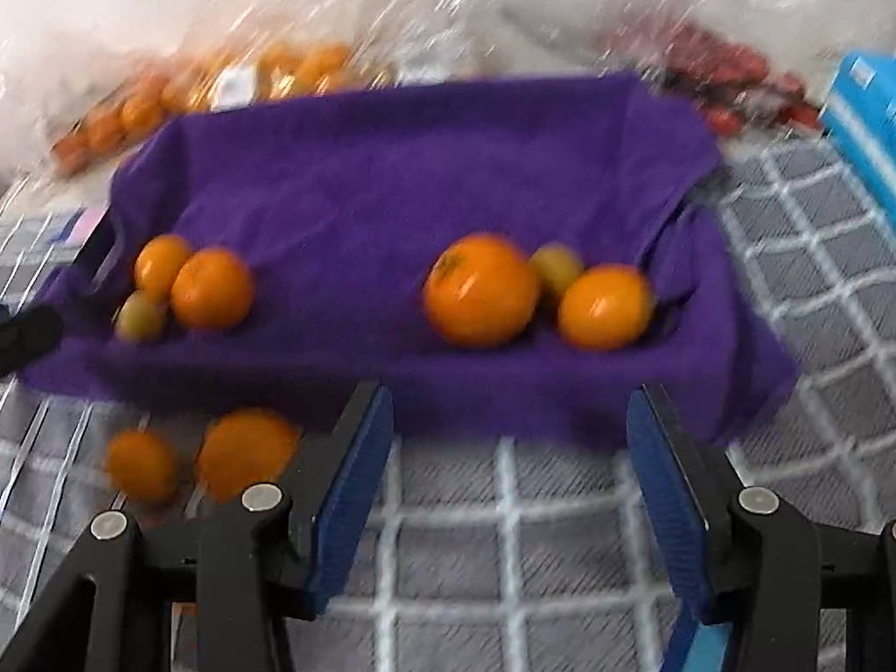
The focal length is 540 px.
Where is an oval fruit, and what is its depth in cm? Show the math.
Location: (482, 284)
Opposite edges: (441, 334), (521, 253)
Apparent span = √((521 − 441)² + (334 − 253)²) = 114 px
Actual span ≈ 4.4 cm
Depth = focal length × actual span ÷ apparent span = 540 × 4.4 ÷ 114 = 20.8 cm
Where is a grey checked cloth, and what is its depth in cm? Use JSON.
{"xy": [501, 620], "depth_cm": 14.7}
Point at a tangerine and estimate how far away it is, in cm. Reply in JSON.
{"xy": [215, 289], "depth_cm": 22.0}
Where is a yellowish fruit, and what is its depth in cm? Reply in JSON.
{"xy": [555, 261], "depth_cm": 22.6}
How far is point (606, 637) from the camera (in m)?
0.139
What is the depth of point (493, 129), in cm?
32.1
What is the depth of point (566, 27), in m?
0.316
